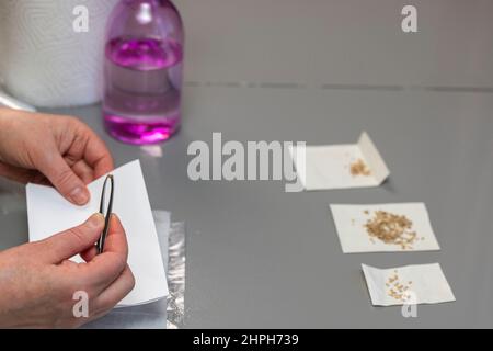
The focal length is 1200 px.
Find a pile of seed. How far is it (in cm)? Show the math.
Position in the image: (391, 229)
Edge pixels: (365, 213), (416, 239)
Size in the image = sqrt((416 - 365)**2 + (239 - 213)**2) = 57 px
Actual size ~ 6.4 cm
Distance from the camera = focal length * actual size / size in the image = 1200 * 6.4 / 57 = 134.7 cm
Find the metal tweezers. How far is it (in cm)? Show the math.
Position in the image: (105, 212)
Edge pixels: (101, 252), (110, 174)
Size in the image = sqrt((110 - 101)**2 + (252 - 174)**2) = 79 px
Actual size ~ 8.2 cm
Distance from the camera = focal length * actual size / size in the image = 1200 * 8.2 / 79 = 124.6 cm
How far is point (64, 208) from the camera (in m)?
1.271
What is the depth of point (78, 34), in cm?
141.8
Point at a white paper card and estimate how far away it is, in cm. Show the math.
Position in the image: (127, 212)
Edge pixels: (27, 184), (165, 275)
Size in the image = sqrt((165 - 27)**2 + (275 - 184)**2) = 165 px
Actual size ~ 17.3 cm
Distance from the camera = focal length * actual size / size in the image = 1200 * 17.3 / 165 = 125.8 cm
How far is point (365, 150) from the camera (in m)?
1.442
